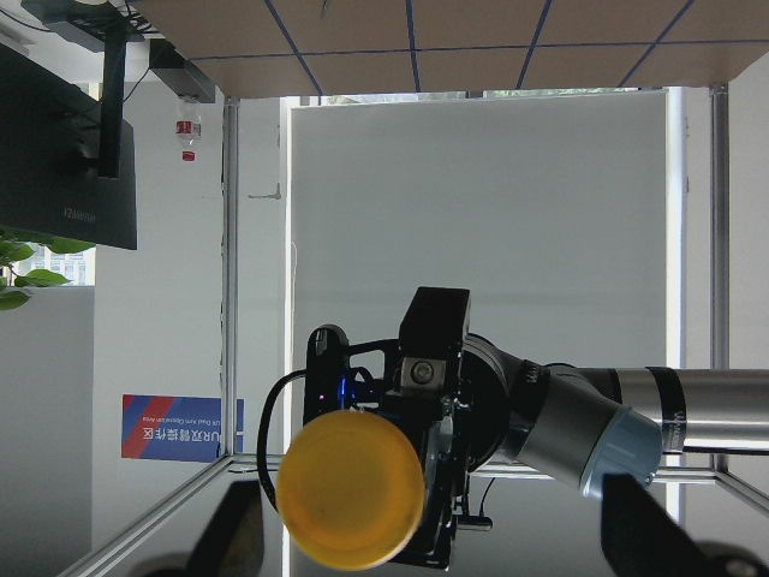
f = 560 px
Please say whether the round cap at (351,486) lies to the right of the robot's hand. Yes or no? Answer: no
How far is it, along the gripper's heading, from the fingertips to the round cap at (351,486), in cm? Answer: 1.5
